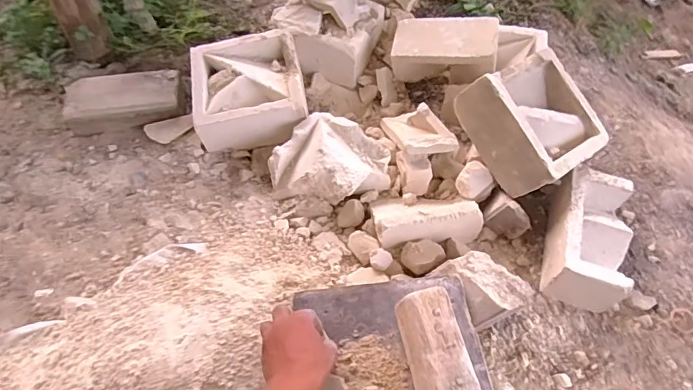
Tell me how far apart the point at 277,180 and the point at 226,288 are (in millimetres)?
223

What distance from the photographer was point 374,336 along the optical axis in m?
0.621

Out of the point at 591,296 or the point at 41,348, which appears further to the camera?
the point at 591,296

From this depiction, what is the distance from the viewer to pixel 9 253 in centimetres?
76.2

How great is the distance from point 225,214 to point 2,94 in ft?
1.891

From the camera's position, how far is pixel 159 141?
2.906 ft

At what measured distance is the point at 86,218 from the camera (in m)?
0.797

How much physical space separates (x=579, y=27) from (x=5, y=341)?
50.88 inches

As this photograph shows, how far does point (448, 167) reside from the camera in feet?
2.735

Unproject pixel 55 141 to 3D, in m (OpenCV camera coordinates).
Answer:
(-0.556, -0.103, 0.892)

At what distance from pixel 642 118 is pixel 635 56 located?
19.52 inches

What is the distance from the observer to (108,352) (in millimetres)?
580

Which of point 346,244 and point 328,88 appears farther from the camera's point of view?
point 328,88

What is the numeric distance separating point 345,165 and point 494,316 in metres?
0.328

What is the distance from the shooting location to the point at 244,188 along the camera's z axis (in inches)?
32.91

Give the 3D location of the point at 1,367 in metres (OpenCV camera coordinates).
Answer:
(-0.480, 0.240, 0.649)

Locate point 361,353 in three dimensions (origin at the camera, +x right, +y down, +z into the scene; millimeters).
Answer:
(20, 206, 607)

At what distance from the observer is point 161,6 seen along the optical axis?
1.011 meters

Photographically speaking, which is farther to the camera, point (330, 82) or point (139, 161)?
point (330, 82)

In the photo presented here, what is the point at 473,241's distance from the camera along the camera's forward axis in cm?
80.3

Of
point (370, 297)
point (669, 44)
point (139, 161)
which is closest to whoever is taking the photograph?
point (370, 297)

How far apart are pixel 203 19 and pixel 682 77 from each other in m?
1.296

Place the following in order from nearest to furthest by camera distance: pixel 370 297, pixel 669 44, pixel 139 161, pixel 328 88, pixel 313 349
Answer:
1. pixel 313 349
2. pixel 370 297
3. pixel 139 161
4. pixel 328 88
5. pixel 669 44
